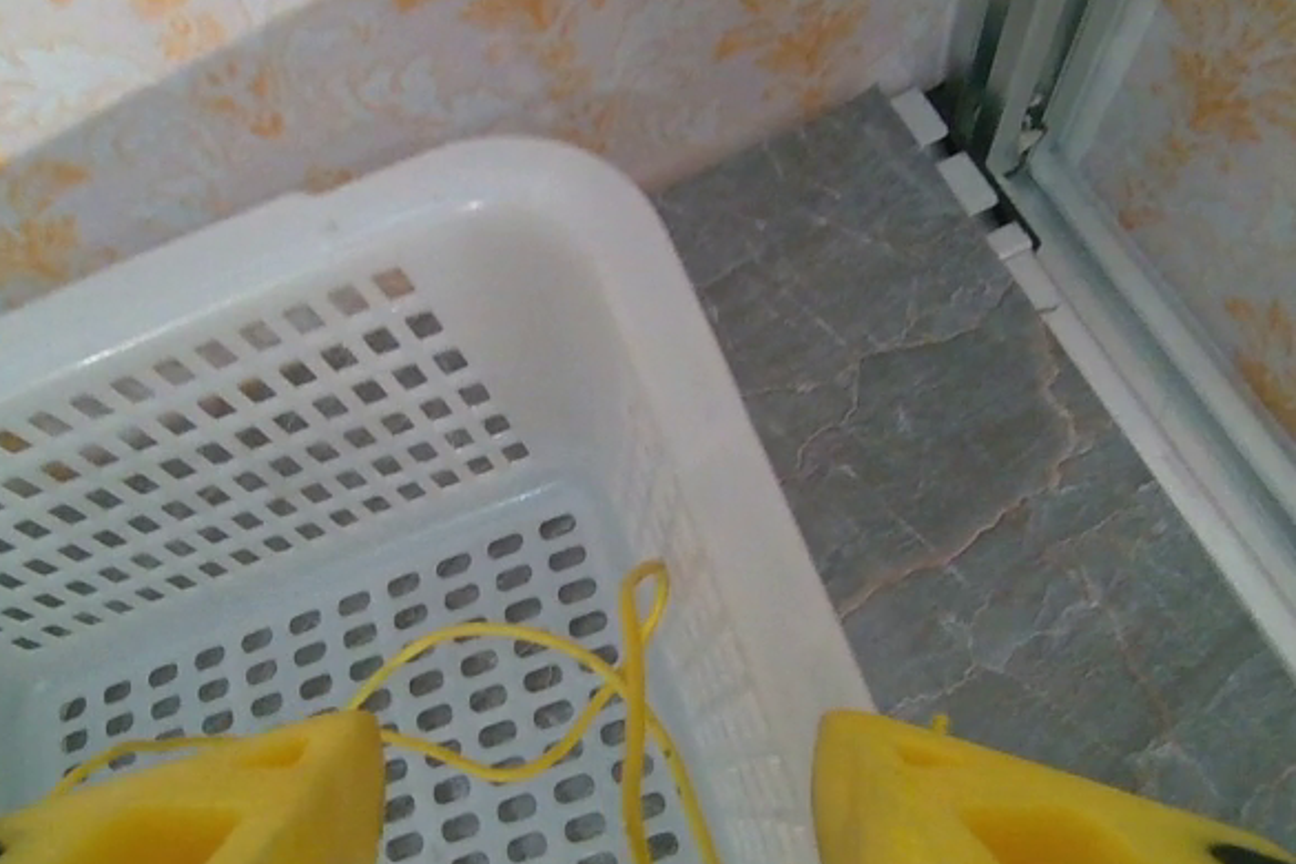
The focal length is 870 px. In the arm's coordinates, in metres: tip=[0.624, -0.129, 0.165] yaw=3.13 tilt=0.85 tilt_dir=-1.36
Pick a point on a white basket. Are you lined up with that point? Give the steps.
White basket: pixel (413, 399)
Spot straight below the gripper: (712, 752)
Offset right in the picture ≈ -0.065 m
Offset up in the picture ≈ 0.079 m
Picture right, in the arm's axes = (cos(yaw), sin(yaw)) = (cos(3.13), sin(3.13)) = (-1.000, 0.012)
Picture up, in the arm's axes = (-sin(yaw), cos(yaw)) = (-0.012, -1.000)
Move = offset right × picture right + offset up × picture up = -0.065 × (-1.000, 0.012) + 0.079 × (-0.012, -1.000) = (0.064, -0.080) m
New position = tip + move = (0.624, -0.129) + (0.064, -0.080) = (0.688, -0.209) m
Distance to move = √(0.064² + (-0.080)²) = 0.102 m
Lined up (within 0.02 m)? 0.102 ≥ 0.02, so no
